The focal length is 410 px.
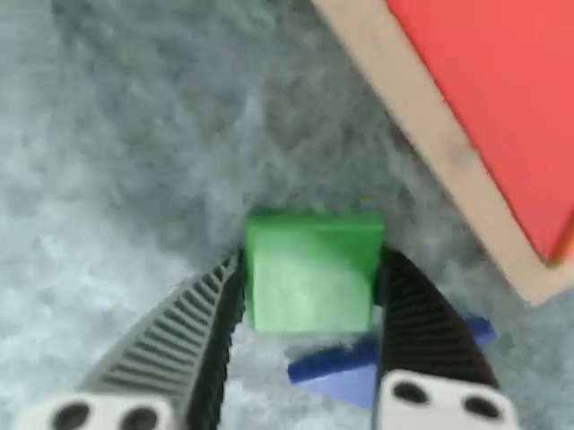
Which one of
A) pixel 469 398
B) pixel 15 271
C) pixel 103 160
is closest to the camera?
pixel 469 398

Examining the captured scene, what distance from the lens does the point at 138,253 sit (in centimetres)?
11.1

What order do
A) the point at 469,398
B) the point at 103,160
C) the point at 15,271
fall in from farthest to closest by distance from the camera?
1. the point at 15,271
2. the point at 103,160
3. the point at 469,398

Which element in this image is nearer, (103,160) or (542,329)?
(103,160)

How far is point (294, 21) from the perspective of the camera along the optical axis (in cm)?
8.0

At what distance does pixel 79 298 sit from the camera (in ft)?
0.397

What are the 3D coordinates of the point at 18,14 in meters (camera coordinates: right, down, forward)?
(-0.050, -0.038, 0.079)

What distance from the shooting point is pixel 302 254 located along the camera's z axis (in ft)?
0.346

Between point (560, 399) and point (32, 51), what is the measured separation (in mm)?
199

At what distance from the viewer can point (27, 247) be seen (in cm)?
11.1

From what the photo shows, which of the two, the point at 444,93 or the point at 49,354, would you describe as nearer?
the point at 444,93

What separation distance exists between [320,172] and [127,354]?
58 millimetres

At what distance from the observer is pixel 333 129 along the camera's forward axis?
3.62 inches

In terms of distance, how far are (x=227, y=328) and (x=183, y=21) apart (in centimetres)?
6.9

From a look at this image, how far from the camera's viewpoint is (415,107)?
0.080 metres

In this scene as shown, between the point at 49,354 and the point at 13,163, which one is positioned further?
the point at 49,354

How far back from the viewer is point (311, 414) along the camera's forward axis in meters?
0.151

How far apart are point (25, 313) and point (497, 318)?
14.4 centimetres

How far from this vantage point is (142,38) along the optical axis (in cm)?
8.2

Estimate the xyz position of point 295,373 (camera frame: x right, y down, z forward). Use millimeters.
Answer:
(6, 51, 129)

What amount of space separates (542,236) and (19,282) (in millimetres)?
141

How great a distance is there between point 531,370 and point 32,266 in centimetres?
16.2

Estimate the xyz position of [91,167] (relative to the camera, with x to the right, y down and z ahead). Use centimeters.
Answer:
(-4.4, -1.0, 9.7)
